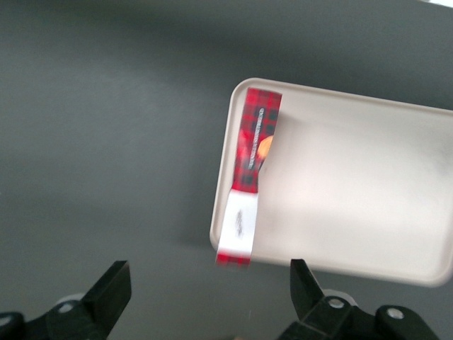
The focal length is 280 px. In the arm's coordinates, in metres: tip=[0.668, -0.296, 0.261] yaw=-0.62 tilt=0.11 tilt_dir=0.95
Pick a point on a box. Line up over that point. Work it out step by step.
Box: pixel (249, 178)
Going straight down, the gripper lands at: (219, 198)
Error right in the image ≈ 0.037 m
Error up in the image ≈ 0.038 m
Image right, in the arm's axes = (cos(yaw), sin(yaw)) = (cos(-0.62), sin(-0.62)) = (0.814, -0.581)
Image up, in the arm's axes = (-sin(yaw), cos(yaw)) = (0.581, 0.814)
Move = error right * image right + error up * image up = 0.037 * (0.814, -0.581) + 0.038 * (0.581, 0.814) = (0.052, 0.009) m
Target = tip + move = (0.668, -0.296) + (0.052, 0.009) = (0.720, -0.287) m
Length of the move = sqrt(0.052^2 + 0.009^2) = 0.053 m
Lined up before moving (within 0.02 m)? 0.053 >= 0.02, so no
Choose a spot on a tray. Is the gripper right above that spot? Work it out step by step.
Tray: pixel (353, 178)
Going straight down, the gripper lands at: (219, 198)
Error right in the image ≈ 0.201 m
Error up in the image ≈ 0.029 m
Image right, in the arm's axes = (cos(yaw), sin(yaw)) = (cos(-0.62), sin(-0.62)) = (0.814, -0.581)
Image up, in the arm's axes = (-sin(yaw), cos(yaw)) = (0.581, 0.814)
Move = error right * image right + error up * image up = 0.201 * (0.814, -0.581) + 0.029 * (0.581, 0.814) = (0.180, -0.093) m
Target = tip + move = (0.668, -0.296) + (0.180, -0.093) = (0.848, -0.389) m
Length of the move = sqrt(0.180^2 + (-0.093)^2) = 0.203 m
Lined up (within 0.02 m)? 0.203 >= 0.02, so no
